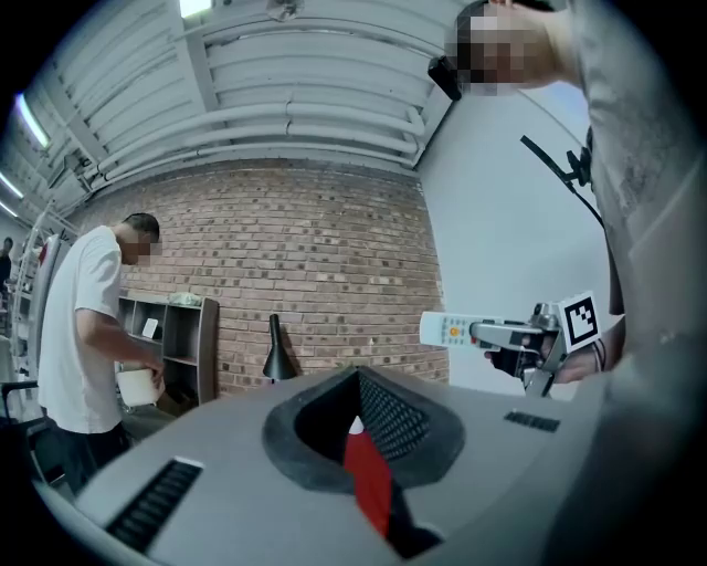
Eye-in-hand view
How far back from the lens is the remote at pixel (444,328)? Roughly is fine. Reply in plain English.

Depth: 10 inches.

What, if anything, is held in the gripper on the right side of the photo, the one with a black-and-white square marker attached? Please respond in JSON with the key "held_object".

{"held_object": "remote control"}

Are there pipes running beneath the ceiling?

Yes, pipes run beneath the ceiling.

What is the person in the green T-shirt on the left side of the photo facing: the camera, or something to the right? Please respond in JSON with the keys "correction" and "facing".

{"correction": "The T-shirt of the person on the left is white, not green.", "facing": "something to the right"}

